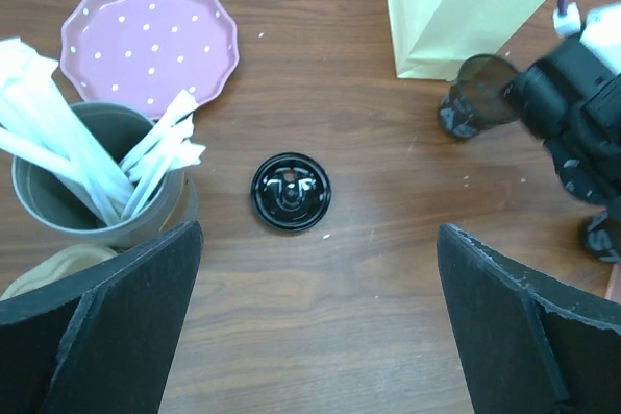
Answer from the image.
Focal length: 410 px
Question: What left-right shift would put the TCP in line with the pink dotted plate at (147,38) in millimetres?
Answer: 224 mm left

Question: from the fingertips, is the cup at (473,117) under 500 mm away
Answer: Yes

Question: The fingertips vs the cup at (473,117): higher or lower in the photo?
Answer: Lower

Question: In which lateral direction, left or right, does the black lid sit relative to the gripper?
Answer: Left

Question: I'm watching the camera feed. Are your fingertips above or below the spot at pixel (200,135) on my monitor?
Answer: Below

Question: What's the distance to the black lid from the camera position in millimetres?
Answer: About 467 mm

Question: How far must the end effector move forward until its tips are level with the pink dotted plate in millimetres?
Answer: About 365 mm

